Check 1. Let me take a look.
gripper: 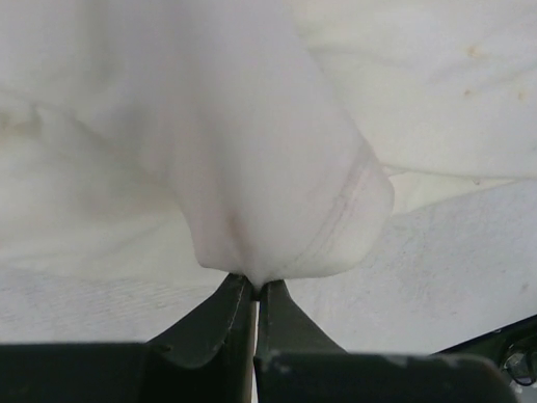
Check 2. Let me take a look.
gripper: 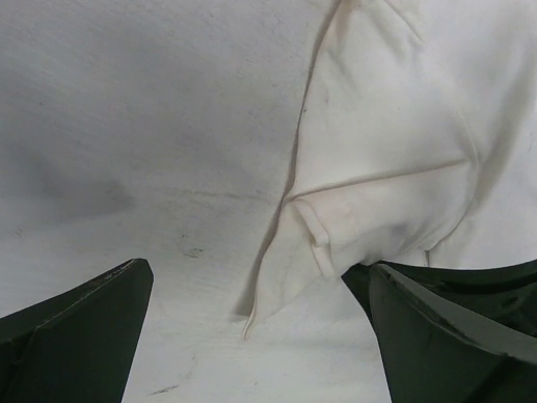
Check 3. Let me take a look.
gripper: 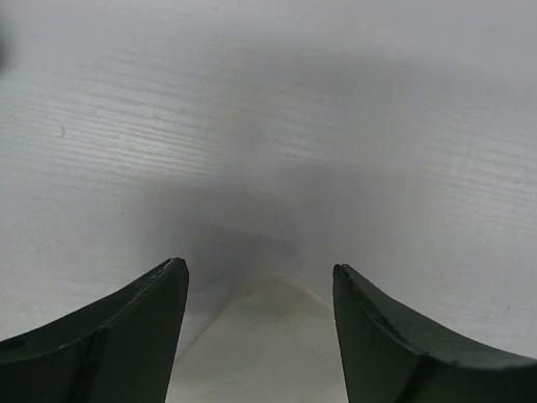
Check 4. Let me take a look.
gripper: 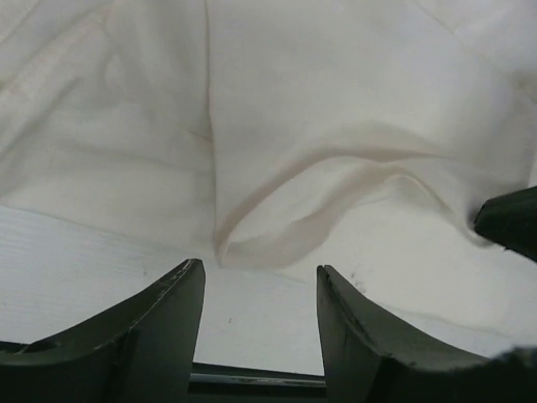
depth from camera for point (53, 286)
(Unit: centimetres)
22.1cm
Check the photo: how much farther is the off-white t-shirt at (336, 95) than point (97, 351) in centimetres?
15.1cm
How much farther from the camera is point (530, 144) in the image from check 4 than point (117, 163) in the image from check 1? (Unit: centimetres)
9.7cm
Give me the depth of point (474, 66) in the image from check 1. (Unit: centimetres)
22.9cm
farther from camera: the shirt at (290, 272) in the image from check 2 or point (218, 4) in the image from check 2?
The shirt at (290, 272) in the image from check 2
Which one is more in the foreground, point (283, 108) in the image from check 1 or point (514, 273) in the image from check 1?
Point (283, 108) in the image from check 1
